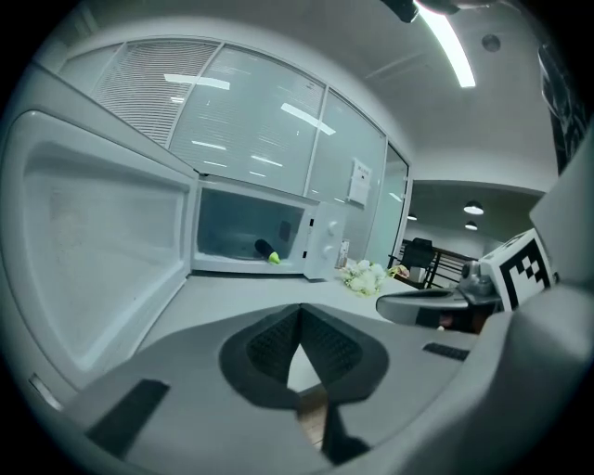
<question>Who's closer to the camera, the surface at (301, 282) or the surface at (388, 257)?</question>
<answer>surface at (301, 282)</answer>
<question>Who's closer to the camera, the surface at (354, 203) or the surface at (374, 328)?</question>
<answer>surface at (374, 328)</answer>
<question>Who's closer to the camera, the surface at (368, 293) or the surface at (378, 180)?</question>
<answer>surface at (368, 293)</answer>
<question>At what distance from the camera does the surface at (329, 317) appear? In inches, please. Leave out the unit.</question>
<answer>3.1</answer>
